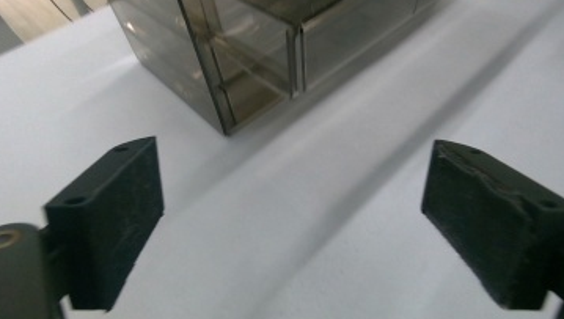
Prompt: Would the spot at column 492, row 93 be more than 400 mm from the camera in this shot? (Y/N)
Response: N

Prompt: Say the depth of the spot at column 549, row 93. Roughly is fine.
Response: Maybe 216 mm.

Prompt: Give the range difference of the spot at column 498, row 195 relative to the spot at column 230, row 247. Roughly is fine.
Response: Close to -97 mm.

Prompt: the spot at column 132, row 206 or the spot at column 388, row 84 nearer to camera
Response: The spot at column 132, row 206 sits closer.

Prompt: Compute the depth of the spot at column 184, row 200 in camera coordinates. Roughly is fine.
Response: Approximately 192 mm.

